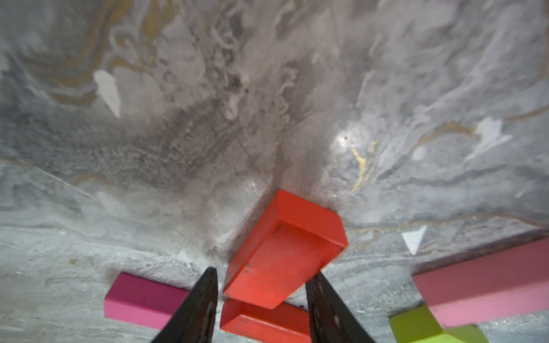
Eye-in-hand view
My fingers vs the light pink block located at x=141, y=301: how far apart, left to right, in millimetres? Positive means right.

-72

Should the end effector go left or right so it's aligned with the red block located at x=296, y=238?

right

